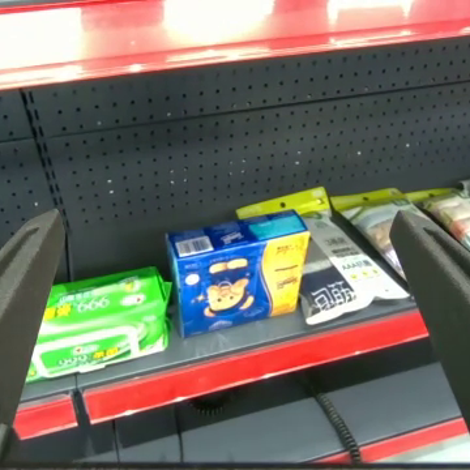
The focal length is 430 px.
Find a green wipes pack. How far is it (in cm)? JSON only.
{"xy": [103, 328], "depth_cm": 46.1}
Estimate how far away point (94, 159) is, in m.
0.594
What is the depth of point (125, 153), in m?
0.598
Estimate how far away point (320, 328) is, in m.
0.548
